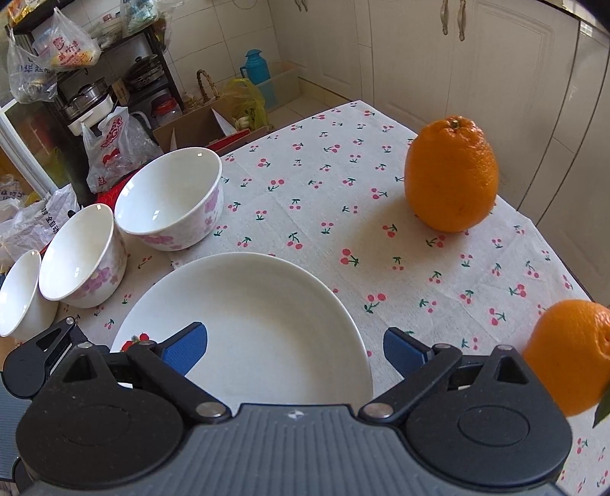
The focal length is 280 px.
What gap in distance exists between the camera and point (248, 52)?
1229 mm

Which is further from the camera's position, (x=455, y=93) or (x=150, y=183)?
(x=455, y=93)

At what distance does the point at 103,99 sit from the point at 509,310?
4.827 ft

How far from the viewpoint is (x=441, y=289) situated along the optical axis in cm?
19.2

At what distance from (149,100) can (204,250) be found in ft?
4.786

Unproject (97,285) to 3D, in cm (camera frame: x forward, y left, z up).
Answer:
(20.3, 17.1, -2.1)

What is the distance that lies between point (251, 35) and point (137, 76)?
2.370 feet

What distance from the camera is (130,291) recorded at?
236mm

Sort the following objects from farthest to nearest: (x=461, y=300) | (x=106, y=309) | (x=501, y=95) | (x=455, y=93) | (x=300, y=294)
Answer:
(x=455, y=93)
(x=501, y=95)
(x=106, y=309)
(x=461, y=300)
(x=300, y=294)

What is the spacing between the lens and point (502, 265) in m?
0.188

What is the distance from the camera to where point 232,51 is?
131.1cm

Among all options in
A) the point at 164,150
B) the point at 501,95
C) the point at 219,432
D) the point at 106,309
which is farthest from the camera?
the point at 164,150

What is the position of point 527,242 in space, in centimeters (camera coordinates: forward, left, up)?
(19.3, -20.9, 1.7)

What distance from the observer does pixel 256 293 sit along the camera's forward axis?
17.4cm

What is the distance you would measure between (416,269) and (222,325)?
14.7cm

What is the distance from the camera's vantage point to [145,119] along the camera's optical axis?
1108 millimetres

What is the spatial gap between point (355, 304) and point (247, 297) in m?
0.076

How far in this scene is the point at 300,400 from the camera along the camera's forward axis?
0.479ft

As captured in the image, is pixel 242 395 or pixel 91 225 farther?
pixel 91 225

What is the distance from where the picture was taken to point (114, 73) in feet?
3.418

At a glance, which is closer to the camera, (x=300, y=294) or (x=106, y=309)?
(x=300, y=294)

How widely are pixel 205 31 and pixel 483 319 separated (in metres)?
1.763

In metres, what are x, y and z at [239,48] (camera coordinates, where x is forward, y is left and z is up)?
(1.312, 0.331, 1.262)
